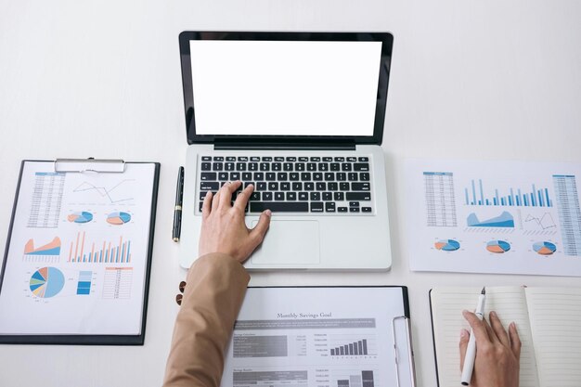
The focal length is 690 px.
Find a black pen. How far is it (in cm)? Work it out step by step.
Location: (178, 206)
Edges: (175, 241), (181, 167)
Span in the image = √((181 − 175)² + (241 − 167)²) = 74 px
Real span ≈ 11.7 cm
Depth = focal length × real span / span in the image = 690 × 11.7 / 74 = 109.1 cm
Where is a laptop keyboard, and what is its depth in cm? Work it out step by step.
Location: (292, 182)
Edges: (200, 174), (370, 189)
Span in the image = √((370 − 200)² + (189 − 174)²) = 171 px
Real span ≈ 27.7 cm
Depth = focal length × real span / span in the image = 690 × 27.7 / 171 = 111.8 cm
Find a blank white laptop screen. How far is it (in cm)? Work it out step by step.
Location: (284, 86)
Edges: (193, 86), (377, 88)
Span in the image = √((377 − 193)² + (88 − 86)²) = 184 px
Real span ≈ 29.2 cm
Depth = focal length × real span / span in the image = 690 × 29.2 / 184 = 109.5 cm
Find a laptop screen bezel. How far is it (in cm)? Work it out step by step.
Location: (287, 36)
Edges: (183, 84), (387, 83)
Span in the image = √((387 − 183)² + (84 − 83)²) = 204 px
Real span ≈ 31.6 cm
Depth = focal length × real span / span in the image = 690 × 31.6 / 204 = 106.9 cm
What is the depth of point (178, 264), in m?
1.07
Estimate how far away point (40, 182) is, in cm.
111.7
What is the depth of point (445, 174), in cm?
115.4
